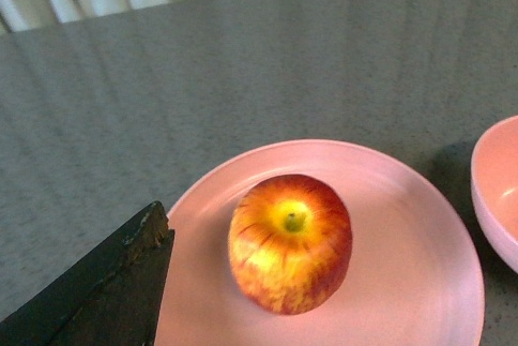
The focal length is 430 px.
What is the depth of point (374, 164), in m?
0.309
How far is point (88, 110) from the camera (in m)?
0.404
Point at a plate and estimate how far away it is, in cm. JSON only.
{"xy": [408, 306], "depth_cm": 24.9}
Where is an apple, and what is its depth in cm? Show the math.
Pixel: (291, 228)
Endpoints: (290, 175), (290, 314)
Apparent size = 314 - 175 = 139 px
Real size ≈ 7.3 cm
Distance from the camera = focal length * real size / apparent size = 430 * 7.3 / 139 = 22.6 cm
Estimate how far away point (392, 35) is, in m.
0.489
